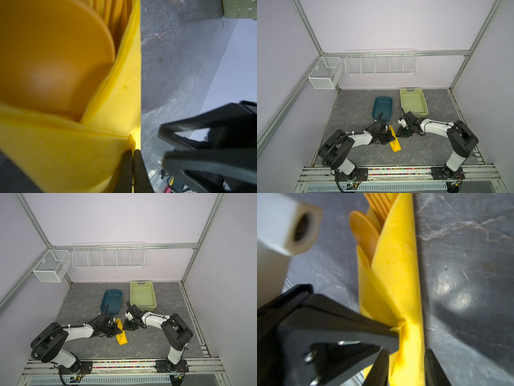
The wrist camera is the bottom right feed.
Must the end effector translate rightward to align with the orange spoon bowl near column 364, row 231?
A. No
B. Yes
A
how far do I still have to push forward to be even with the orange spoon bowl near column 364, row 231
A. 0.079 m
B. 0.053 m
B
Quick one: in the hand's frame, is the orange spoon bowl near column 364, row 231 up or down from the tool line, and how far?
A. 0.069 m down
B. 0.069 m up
B
